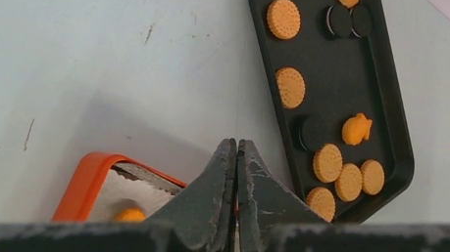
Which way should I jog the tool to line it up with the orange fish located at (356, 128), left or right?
right

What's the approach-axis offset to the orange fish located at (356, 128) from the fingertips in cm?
24.1

